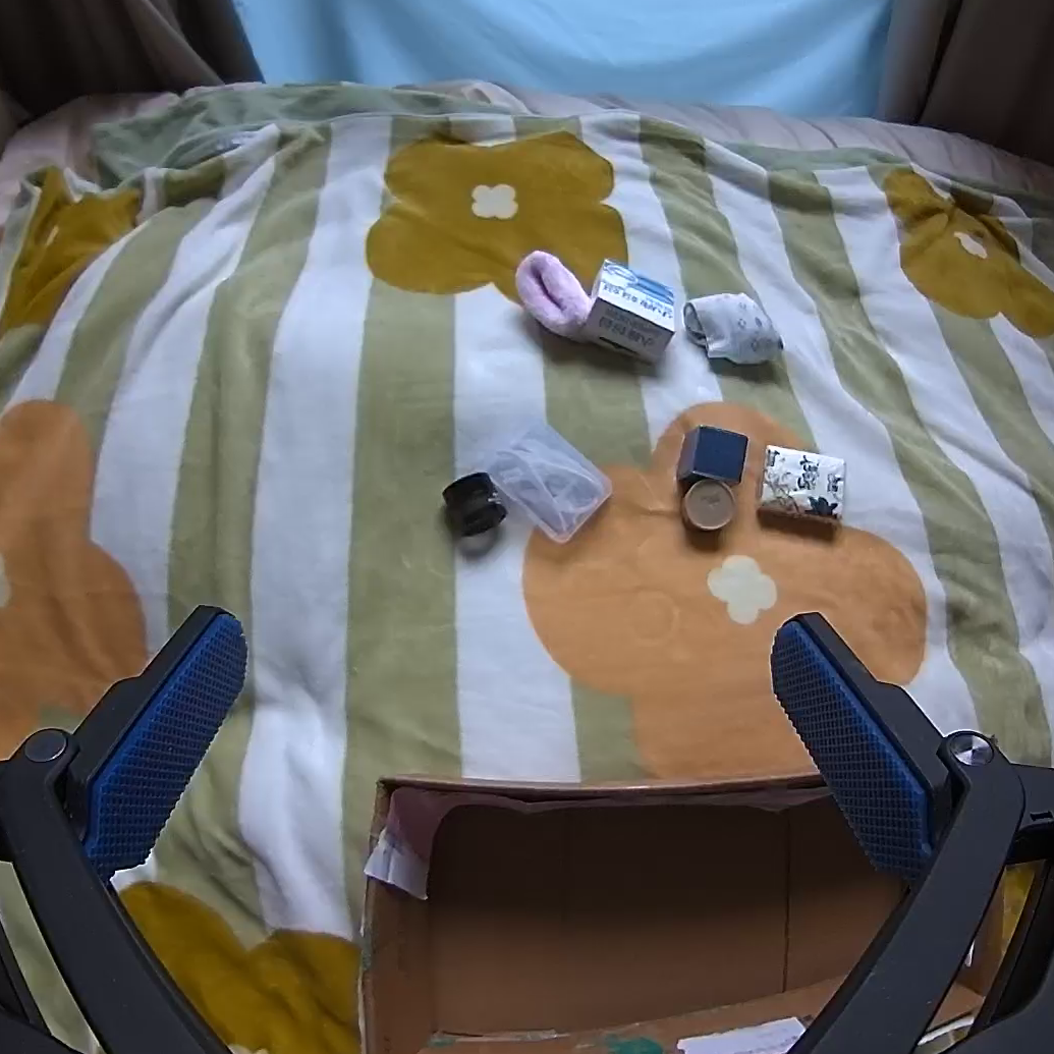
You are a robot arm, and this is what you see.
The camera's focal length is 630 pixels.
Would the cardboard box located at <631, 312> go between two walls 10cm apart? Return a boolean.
True
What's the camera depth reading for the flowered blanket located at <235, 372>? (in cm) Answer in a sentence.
The flowered blanket located at <235, 372> appears at a camera distance of 43.7cm.
